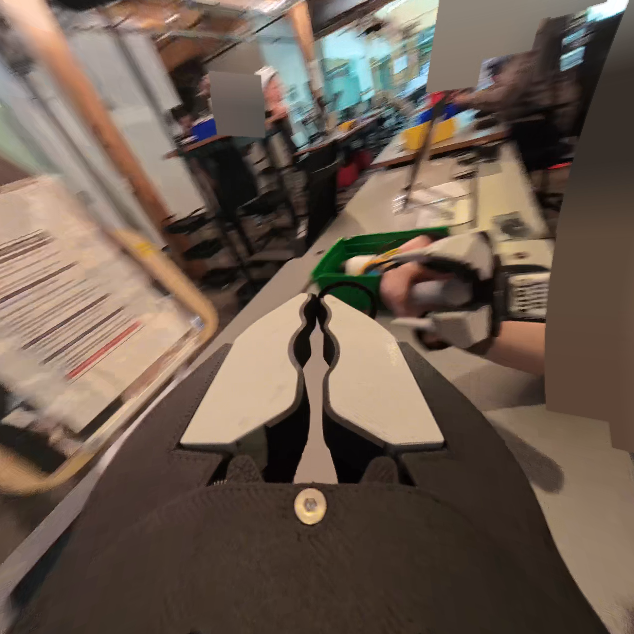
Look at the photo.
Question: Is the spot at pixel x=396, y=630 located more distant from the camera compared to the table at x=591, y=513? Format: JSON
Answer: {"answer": false}

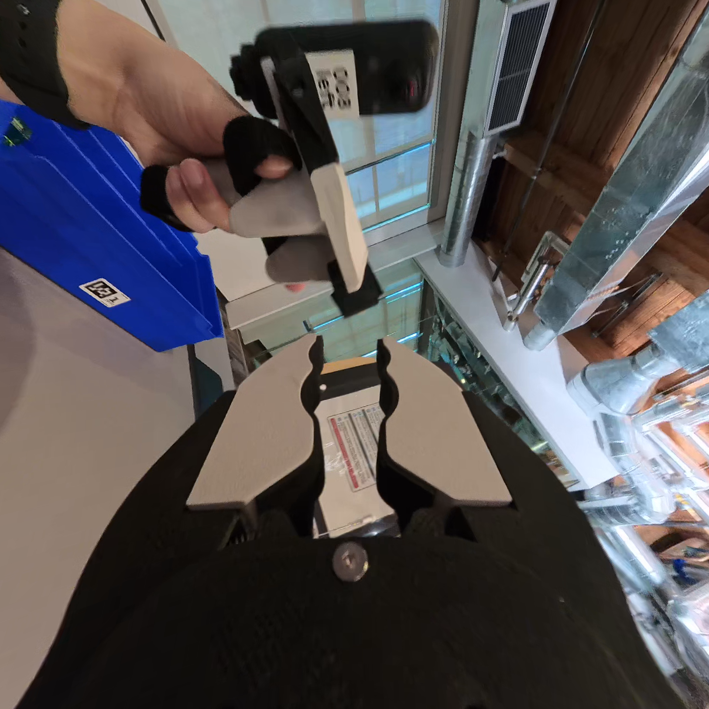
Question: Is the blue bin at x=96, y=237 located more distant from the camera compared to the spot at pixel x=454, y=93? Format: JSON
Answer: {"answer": false}

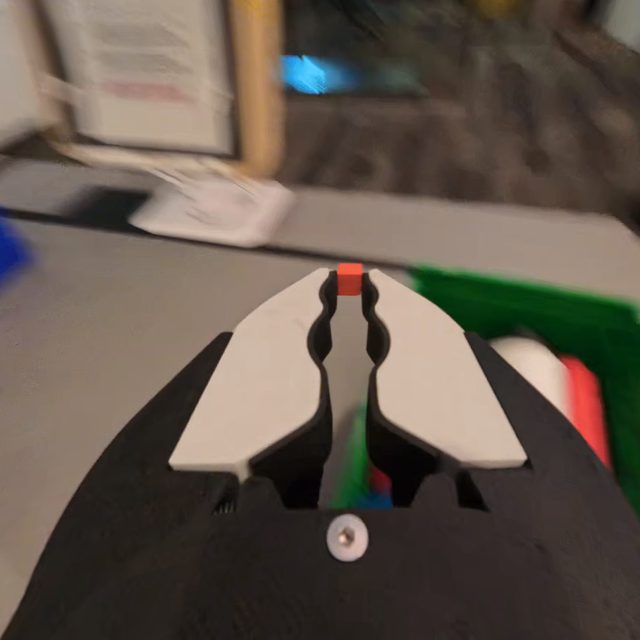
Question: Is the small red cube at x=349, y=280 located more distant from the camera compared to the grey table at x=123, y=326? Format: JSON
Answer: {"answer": false}

